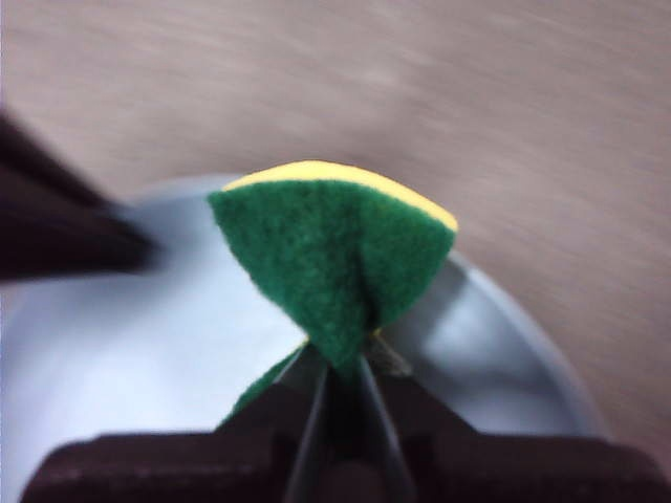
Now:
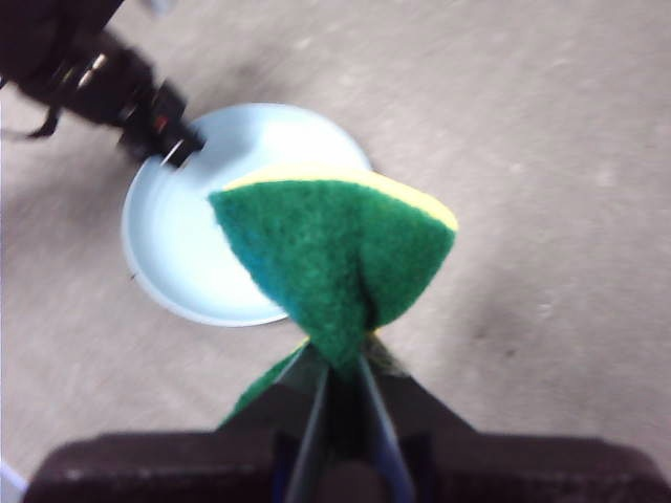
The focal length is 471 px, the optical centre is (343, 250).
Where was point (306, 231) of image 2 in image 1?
moved
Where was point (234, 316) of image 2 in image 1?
hidden
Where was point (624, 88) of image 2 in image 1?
out of view
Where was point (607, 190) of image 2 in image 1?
out of view
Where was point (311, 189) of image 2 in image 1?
moved
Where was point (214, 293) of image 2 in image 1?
hidden
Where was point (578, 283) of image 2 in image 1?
out of view
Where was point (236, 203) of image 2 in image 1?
moved
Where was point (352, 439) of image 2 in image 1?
on the gripper
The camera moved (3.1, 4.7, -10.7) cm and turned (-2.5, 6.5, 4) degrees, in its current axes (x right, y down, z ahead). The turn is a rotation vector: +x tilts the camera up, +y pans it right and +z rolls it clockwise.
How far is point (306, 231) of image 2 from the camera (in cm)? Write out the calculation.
Same point in image 1: it moved, so can't triangulate
Estimated depth ≈ 10.2 cm
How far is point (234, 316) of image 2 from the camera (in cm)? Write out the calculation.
Same point in image 1: hidden, so can't triangulate
Estimated depth ≈ 35.5 cm
